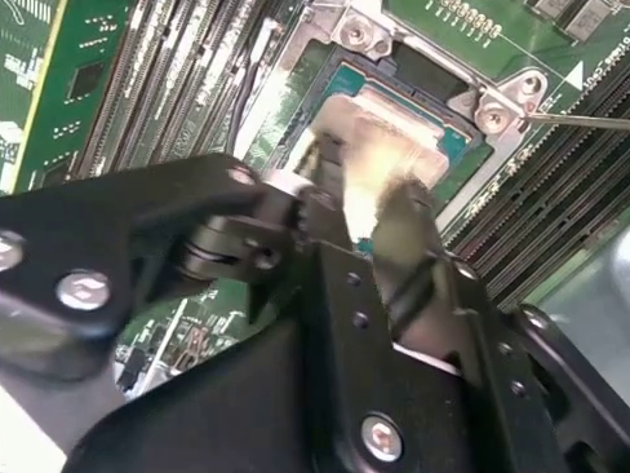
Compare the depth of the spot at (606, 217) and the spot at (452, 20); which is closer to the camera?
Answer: spot at (452, 20)
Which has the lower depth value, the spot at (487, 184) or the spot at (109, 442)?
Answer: spot at (109, 442)
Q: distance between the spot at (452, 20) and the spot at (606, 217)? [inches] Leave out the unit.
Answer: 3.4
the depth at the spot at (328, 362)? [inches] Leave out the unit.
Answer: 2.8
